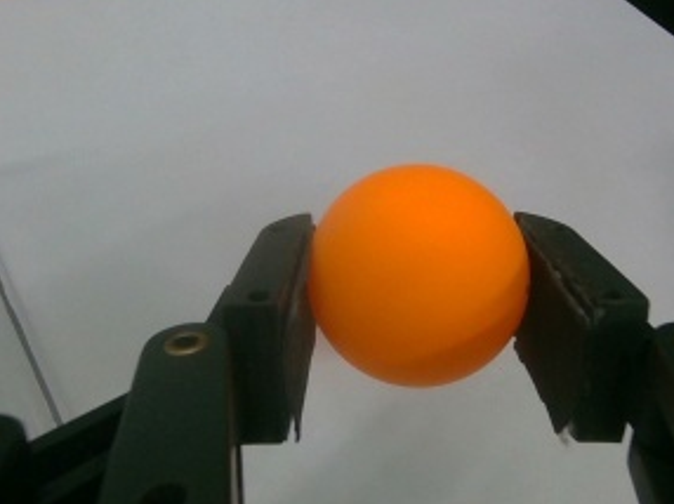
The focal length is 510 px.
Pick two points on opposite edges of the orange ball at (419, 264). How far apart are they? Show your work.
True size: about 3.3 cm
Endpoints: (419, 166), (419, 385)
Size in the image = 385 - 166 = 219 px
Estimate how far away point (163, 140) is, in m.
0.26
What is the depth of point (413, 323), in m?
0.07
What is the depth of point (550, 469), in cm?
21.6
